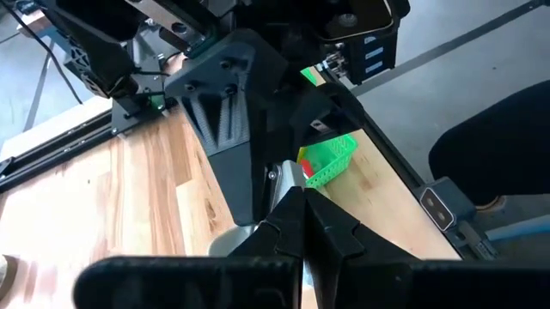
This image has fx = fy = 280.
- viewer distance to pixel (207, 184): 0.46 m
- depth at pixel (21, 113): 2.62 m
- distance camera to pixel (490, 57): 1.45 m
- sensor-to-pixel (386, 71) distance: 1.60 m
